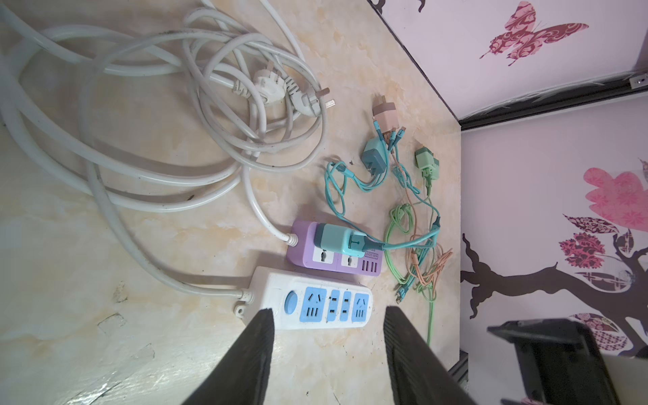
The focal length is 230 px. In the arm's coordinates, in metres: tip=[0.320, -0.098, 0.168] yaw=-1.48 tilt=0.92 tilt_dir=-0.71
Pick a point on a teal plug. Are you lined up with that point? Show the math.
Teal plug: at (336, 240)
Spot straight below the gripper: (206, 269)
Offset right in the image ≈ 0.101 m
Offset up in the image ≈ 0.022 m
Image right, in the arm's axes = (cos(yaw), sin(yaw)) = (cos(-1.48), sin(-1.48)) = (0.091, -0.996)
Image up, in the arm's axes = (-sin(yaw), cos(yaw)) = (0.996, 0.091)
Move = offset right × image right + offset up × image up = 0.101 × (0.091, -0.996) + 0.022 × (0.996, 0.091) = (0.031, -0.099) m
Target = tip + move = (0.320, -0.098) + (0.031, -0.099) = (0.351, -0.197) m
Distance to move = √(0.031² + (-0.099)²) = 0.104 m
Lined up (within 0.02 m)? 0.104 ≥ 0.02, so no
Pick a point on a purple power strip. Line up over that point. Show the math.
Purple power strip: at (329, 259)
Spot straight below the gripper: (206, 269)
Offset right in the image ≈ 0.129 m
Offset up in the image ≈ -0.003 m
Image right, in the arm's axes = (cos(yaw), sin(yaw)) = (cos(-1.48), sin(-1.48)) = (0.091, -0.996)
Image up, in the arm's axes = (-sin(yaw), cos(yaw)) = (0.996, 0.091)
Move = offset right × image right + offset up × image up = 0.129 × (0.091, -0.996) + (-0.003) × (0.996, 0.091) = (0.009, -0.129) m
Target = tip + move = (0.320, -0.098) + (0.009, -0.129) = (0.329, -0.227) m
Distance to move = √(0.009² + (-0.129)²) = 0.129 m
Lined up before moving (within 0.02 m)? 0.129 ≥ 0.02, so no
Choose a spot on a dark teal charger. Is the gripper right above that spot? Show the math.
Dark teal charger: at (373, 157)
Spot straight below the gripper: (206, 269)
Offset right in the image ≈ 0.227 m
Offset up in the image ≈ 0.134 m
Image right, in the arm's axes = (cos(yaw), sin(yaw)) = (cos(-1.48), sin(-1.48)) = (0.091, -0.996)
Image up, in the arm's axes = (-sin(yaw), cos(yaw)) = (0.996, 0.091)
Move = offset right × image right + offset up × image up = 0.227 × (0.091, -0.996) + 0.134 × (0.996, 0.091) = (0.154, -0.214) m
Target = tip + move = (0.320, -0.098) + (0.154, -0.214) = (0.474, -0.312) m
Distance to move = √(0.154² + (-0.214)²) = 0.264 m
Lined up (within 0.02 m)? 0.264 ≥ 0.02, so no
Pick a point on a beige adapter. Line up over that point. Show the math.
Beige adapter: at (383, 112)
Spot straight below the gripper: (206, 269)
Offset right in the image ≈ 0.264 m
Offset up in the image ≈ 0.217 m
Image right, in the arm's axes = (cos(yaw), sin(yaw)) = (cos(-1.48), sin(-1.48)) = (0.091, -0.996)
Image up, in the arm's axes = (-sin(yaw), cos(yaw)) = (0.996, 0.091)
Move = offset right × image right + offset up × image up = 0.264 × (0.091, -0.996) + 0.217 × (0.996, 0.091) = (0.240, -0.243) m
Target = tip + move = (0.320, -0.098) + (0.240, -0.243) = (0.560, -0.341) m
Distance to move = √(0.240² + (-0.243)²) = 0.342 m
Lined up before moving (within 0.02 m)? 0.342 ≥ 0.02, so no
